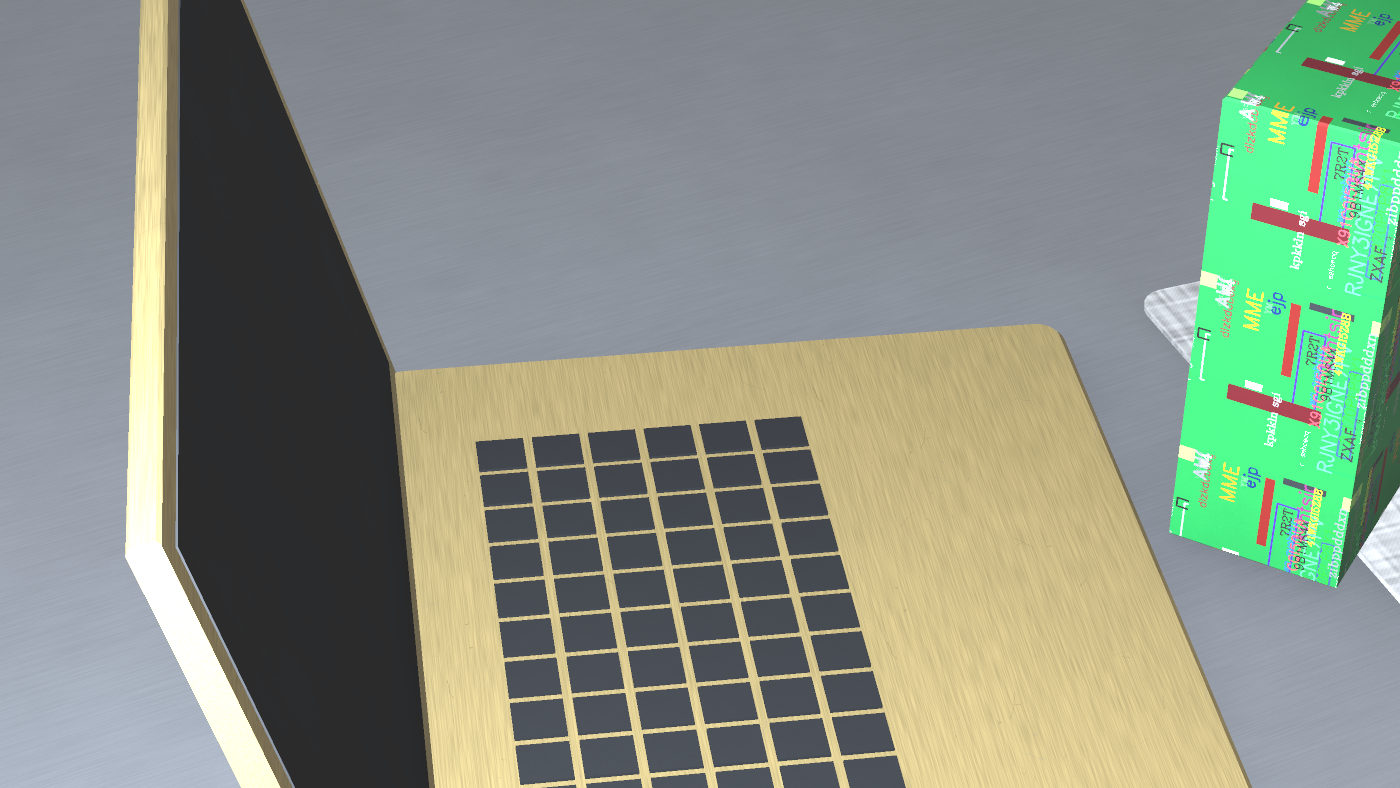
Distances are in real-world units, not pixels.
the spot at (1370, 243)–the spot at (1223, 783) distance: 16.6 centimeters
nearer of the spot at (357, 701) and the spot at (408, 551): the spot at (357, 701)
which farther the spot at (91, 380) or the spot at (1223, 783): the spot at (91, 380)
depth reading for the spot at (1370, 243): 88.7 centimeters
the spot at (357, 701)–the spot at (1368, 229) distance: 33.1 centimeters
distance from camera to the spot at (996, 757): 88.0 centimeters
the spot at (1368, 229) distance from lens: 88.5 centimeters
